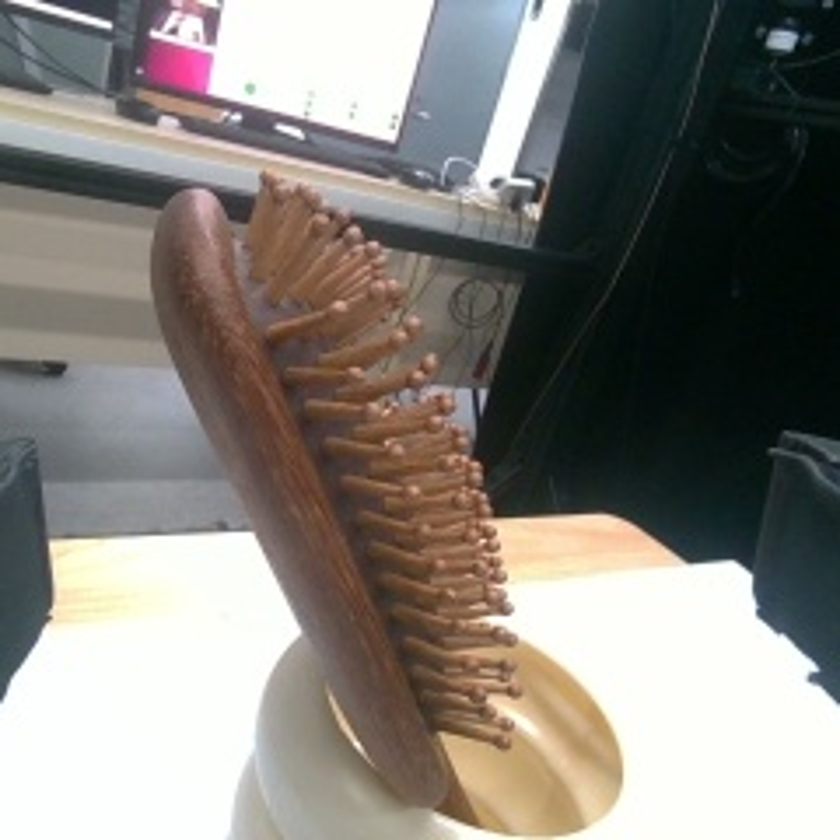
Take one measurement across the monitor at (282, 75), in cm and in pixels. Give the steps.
True span ≈ 61.2 cm
Edges: (134, 75), (414, 75)
Apparent span = 414 − 134 = 280 px
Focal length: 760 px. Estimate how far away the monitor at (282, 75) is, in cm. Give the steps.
Distance = focal length × true span ÷ apparent span = 760 × 61.2 ÷ 280 = 166.1 cm
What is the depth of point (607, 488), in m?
1.532
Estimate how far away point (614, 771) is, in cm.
18.3
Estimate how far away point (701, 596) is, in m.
0.486
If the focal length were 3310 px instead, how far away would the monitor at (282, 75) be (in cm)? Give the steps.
Distance = focal length × true span ÷ apparent span = 3310 × 61.2 ÷ 280 = 723.5 cm
